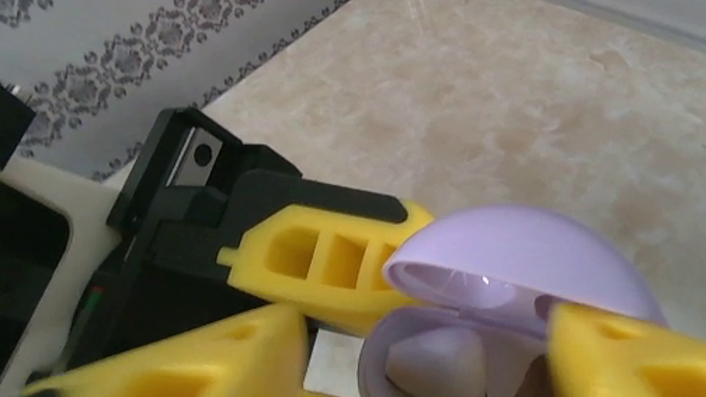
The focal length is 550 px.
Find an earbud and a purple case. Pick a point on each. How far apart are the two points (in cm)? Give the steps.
Earbud: at (428, 362), depth ≈ 9.0 cm
Purple case: at (524, 260), depth ≈ 8.5 cm
Gap in the image plane ≈ 2.3 cm
Depth gap = 9.0 - 8.5 = 0.5 cm
Straight-line distance = √(gap in the image plane² + depth gap²) = √(2.3² + 0.5²) = 2.4 cm
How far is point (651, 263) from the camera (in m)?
0.425
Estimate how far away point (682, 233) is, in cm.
43.5
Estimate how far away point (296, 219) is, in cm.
11.6
